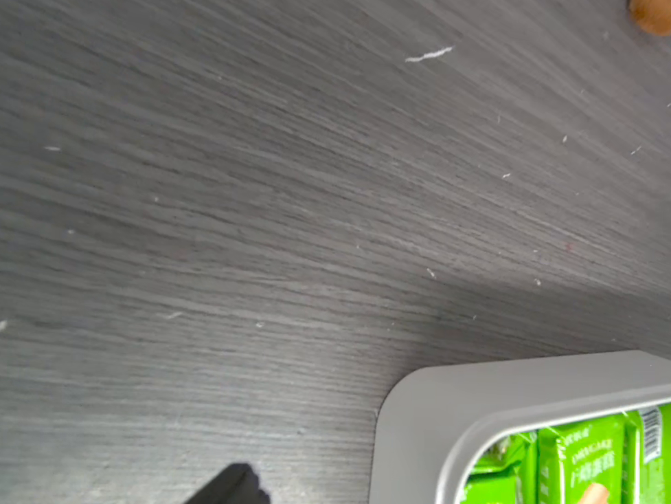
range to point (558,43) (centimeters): 21
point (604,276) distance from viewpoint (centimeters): 23
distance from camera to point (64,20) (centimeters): 15
